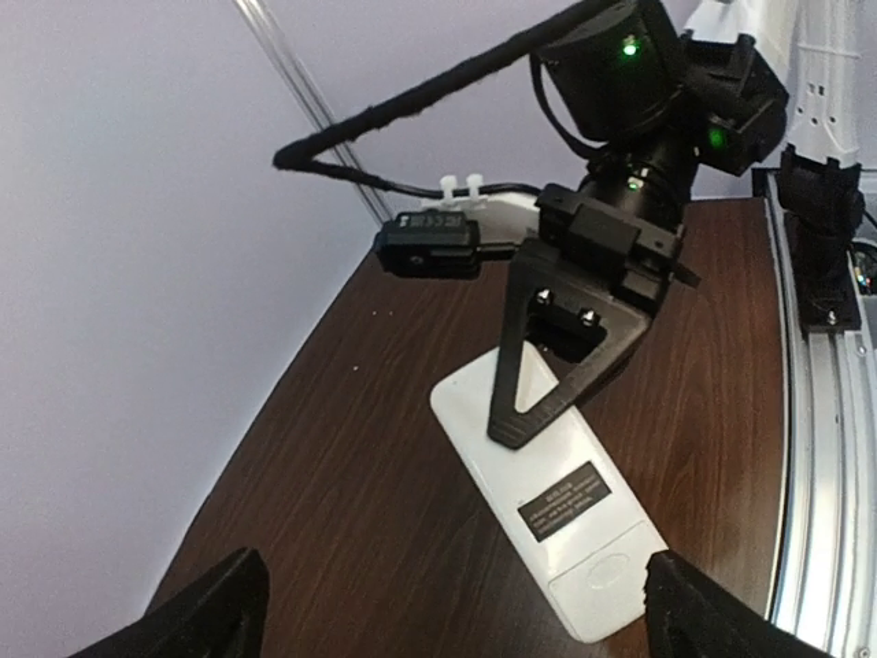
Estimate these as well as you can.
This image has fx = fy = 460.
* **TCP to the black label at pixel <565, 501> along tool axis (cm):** 7.1
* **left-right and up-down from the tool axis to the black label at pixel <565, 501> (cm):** right by 4.5; down by 4.4
